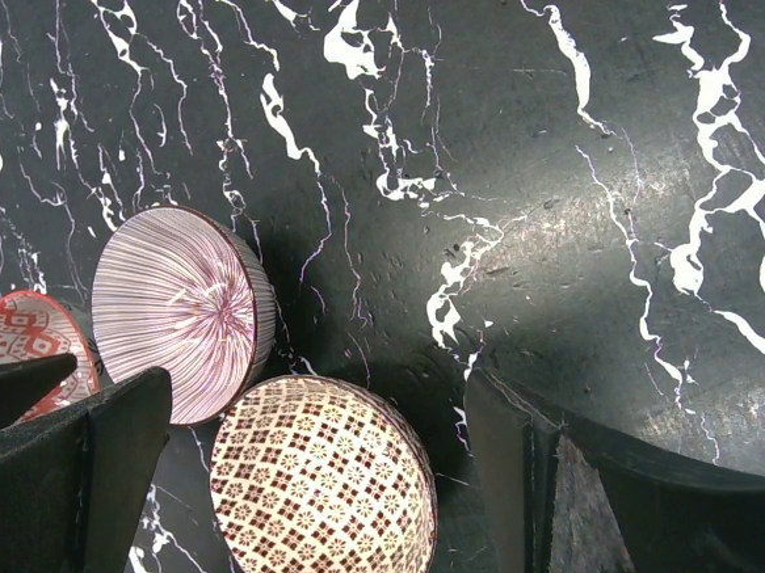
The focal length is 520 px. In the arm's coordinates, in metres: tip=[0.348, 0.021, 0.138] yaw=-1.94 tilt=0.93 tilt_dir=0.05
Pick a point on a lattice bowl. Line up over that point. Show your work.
Lattice bowl: pixel (320, 525)
Spot straight below the gripper: (441, 340)
Gap right in the image ≈ -0.059 m
Gap up in the image ≈ -0.101 m
Image right, in the arm's axes = (cos(yaw), sin(yaw)) = (cos(-1.94), sin(-1.94)) = (-0.361, -0.933)
Image up, in the arm's axes = (-sin(yaw), cos(yaw)) = (0.933, -0.361)
Move = gap right * image right + gap up * image up = -0.059 * (-0.361, -0.933) + (-0.101) * (0.933, -0.361) = (-0.073, 0.092) m
New position = tip + move = (0.348, 0.021) + (-0.073, 0.092) = (0.275, 0.113) m
Distance to move = sqrt((-0.073)^2 + 0.092^2) = 0.117 m
Lined up before the move (within 0.02 m)? 0.117 >= 0.02, so no
